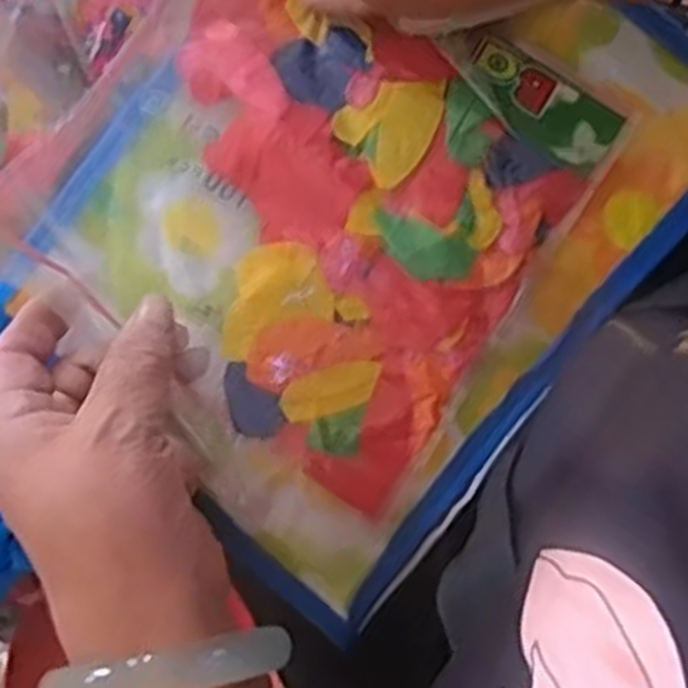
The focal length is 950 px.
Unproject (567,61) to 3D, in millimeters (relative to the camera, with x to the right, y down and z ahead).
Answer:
(87, -109, 361)

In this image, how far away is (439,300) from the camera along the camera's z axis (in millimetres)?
368

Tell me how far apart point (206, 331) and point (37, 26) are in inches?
21.34

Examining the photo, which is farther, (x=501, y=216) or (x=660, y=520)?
(x=501, y=216)

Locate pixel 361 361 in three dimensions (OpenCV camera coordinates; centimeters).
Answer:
(0.7, 0.7, 36.6)

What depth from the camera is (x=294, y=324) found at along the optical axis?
35.5 cm

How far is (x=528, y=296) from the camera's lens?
0.37 m

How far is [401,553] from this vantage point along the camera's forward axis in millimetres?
363

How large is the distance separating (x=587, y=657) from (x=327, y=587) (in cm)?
15.4

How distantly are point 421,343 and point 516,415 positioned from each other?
47mm

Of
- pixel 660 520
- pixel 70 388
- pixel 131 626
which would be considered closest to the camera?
pixel 660 520

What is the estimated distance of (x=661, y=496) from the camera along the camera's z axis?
0.21 meters

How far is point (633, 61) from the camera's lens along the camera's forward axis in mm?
357

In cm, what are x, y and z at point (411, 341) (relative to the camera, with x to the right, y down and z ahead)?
(2.6, -0.1, 36.9)

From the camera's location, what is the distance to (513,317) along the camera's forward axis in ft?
1.22

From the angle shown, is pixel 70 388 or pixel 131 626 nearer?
pixel 131 626

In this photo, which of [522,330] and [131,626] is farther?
[522,330]

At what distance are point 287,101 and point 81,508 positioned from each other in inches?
6.97

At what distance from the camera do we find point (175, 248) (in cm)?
36.4

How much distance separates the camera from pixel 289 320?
0.35 meters

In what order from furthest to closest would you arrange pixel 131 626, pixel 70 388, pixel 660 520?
pixel 70 388 > pixel 131 626 > pixel 660 520

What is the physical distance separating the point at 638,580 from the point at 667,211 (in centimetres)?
19.0

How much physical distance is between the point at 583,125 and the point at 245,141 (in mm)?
130
